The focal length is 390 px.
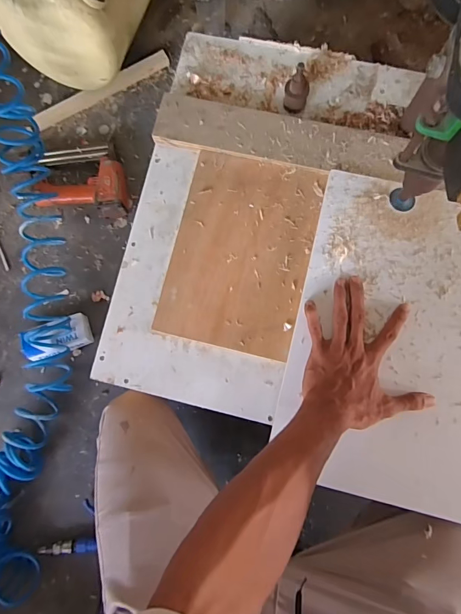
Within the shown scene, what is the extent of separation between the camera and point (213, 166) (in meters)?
0.57

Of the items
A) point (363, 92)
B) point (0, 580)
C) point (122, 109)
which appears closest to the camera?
point (363, 92)

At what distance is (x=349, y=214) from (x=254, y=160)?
0.16 metres

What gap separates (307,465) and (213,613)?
154 mm

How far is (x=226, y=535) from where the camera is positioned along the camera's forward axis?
0.988 ft

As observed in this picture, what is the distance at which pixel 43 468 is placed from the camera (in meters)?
0.74

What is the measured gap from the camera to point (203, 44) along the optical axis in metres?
0.61

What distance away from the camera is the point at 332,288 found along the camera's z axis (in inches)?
20.62

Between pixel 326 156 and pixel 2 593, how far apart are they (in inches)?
36.05

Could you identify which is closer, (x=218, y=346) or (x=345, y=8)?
(x=218, y=346)

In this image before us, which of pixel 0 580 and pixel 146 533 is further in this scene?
pixel 0 580

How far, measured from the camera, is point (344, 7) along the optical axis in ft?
2.81

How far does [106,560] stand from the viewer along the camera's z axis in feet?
1.65

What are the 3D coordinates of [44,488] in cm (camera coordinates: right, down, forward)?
(-35.1, 34.3, 73.9)

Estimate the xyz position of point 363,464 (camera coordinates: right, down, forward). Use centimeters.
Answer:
(17.1, 20.3, 50.4)

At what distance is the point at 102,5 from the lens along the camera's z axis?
630mm

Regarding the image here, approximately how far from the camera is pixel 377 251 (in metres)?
0.53

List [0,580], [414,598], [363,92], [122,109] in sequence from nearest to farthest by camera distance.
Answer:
[414,598] < [363,92] < [0,580] < [122,109]

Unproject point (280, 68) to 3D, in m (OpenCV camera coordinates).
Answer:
(0.077, -0.367, 0.601)

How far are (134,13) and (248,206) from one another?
1.568 ft

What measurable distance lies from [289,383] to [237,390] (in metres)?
0.07

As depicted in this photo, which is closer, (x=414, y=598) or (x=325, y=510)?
(x=414, y=598)

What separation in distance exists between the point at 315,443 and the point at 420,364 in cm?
19.7
